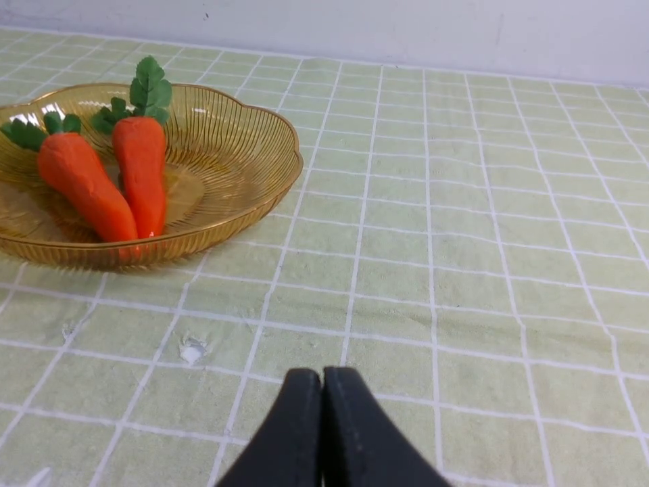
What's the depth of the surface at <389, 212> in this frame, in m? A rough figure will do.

roughly 0.45 m

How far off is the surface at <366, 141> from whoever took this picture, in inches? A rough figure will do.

roughly 22 in

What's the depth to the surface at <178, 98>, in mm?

roughly 512 mm

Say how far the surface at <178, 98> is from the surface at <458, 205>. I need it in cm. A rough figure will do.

roughly 25 cm

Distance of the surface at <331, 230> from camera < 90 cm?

yep

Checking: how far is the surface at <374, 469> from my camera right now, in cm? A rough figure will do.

roughly 8 cm

